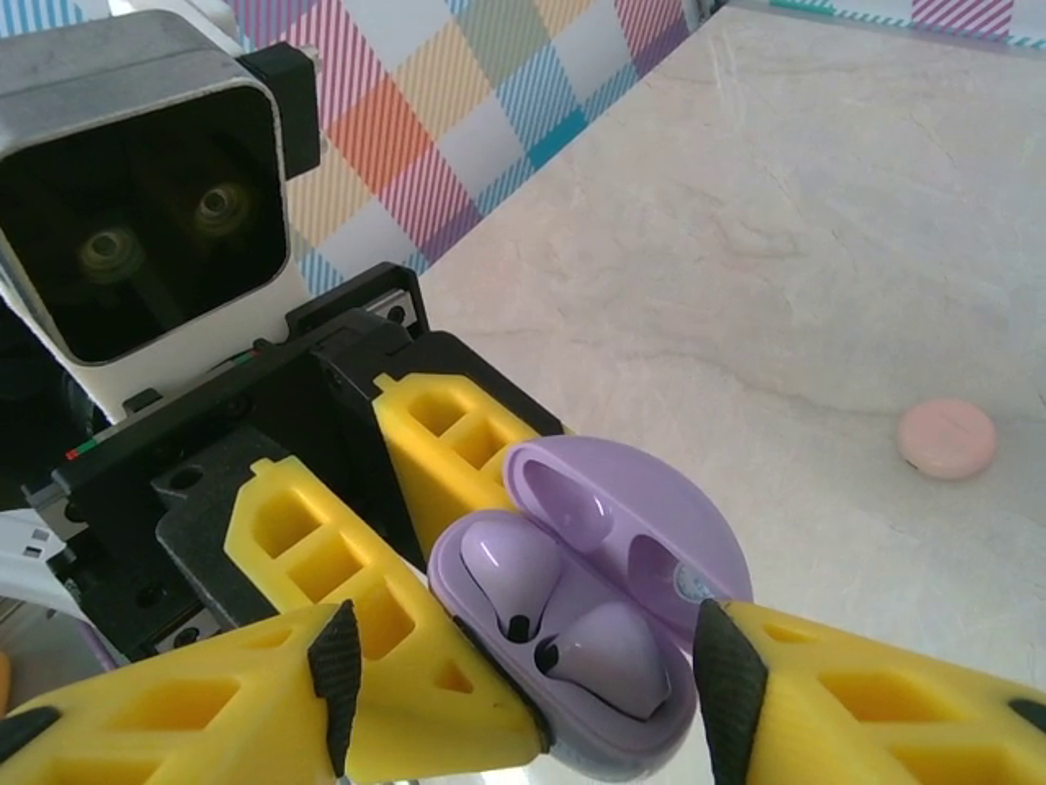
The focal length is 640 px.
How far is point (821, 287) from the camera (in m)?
0.482
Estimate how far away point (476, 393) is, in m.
0.130
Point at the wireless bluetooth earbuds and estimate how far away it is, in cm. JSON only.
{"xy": [510, 586], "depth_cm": 9.7}
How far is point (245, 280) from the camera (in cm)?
11.6
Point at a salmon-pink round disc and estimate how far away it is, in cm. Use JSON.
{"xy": [947, 440], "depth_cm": 37.3}
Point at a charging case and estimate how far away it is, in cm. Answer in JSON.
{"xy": [576, 695], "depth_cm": 9.2}
